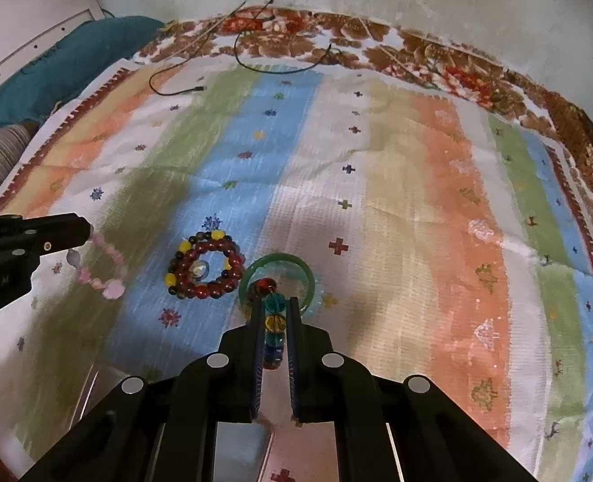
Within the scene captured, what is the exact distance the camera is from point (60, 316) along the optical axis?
0.217 m

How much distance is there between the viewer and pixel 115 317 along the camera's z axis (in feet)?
0.754

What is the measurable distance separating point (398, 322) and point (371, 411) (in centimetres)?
20.5

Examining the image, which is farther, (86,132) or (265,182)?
(86,132)

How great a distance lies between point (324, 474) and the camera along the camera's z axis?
0.165m

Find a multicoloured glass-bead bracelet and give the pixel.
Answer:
[274, 322]

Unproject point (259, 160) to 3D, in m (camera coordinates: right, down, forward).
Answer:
(-0.048, -0.108, 0.359)

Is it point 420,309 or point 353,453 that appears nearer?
point 353,453

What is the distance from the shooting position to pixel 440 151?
0.395m

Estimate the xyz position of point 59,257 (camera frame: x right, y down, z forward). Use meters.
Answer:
(-0.304, 0.021, 0.259)

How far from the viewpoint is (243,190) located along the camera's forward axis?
0.327m

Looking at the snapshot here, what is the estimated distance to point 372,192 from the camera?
0.328 metres

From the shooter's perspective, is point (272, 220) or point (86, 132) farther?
point (86, 132)

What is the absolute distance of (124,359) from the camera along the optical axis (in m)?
0.209

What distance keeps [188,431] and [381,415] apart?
4.7 cm

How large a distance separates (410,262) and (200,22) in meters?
0.961

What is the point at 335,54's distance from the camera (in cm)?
57.7

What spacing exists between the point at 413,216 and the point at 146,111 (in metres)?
0.499
